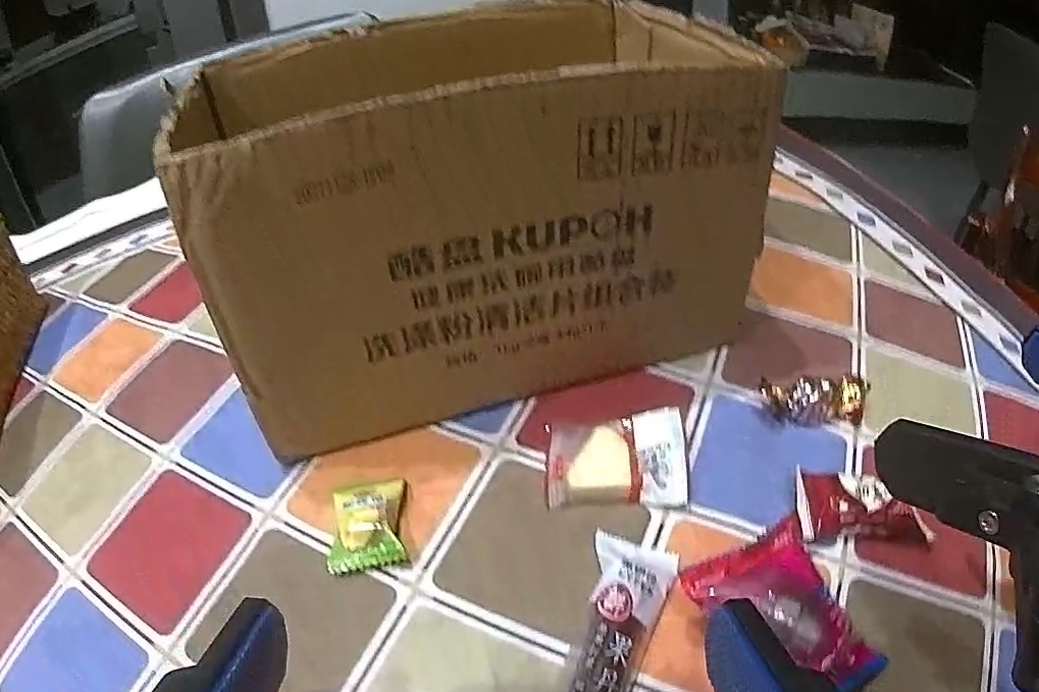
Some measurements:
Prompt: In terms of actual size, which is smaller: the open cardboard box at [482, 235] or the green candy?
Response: the green candy

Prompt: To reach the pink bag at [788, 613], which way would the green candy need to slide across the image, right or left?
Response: right

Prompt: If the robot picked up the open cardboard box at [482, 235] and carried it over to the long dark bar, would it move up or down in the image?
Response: down

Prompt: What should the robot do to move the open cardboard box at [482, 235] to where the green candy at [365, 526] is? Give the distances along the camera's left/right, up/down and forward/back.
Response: left 4.4 cm / down 10.4 cm / forward 1.9 cm

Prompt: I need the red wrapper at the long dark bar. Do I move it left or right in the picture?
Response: left

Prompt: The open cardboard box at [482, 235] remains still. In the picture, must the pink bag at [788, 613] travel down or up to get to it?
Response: up

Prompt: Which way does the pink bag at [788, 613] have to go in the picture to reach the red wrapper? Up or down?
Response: up

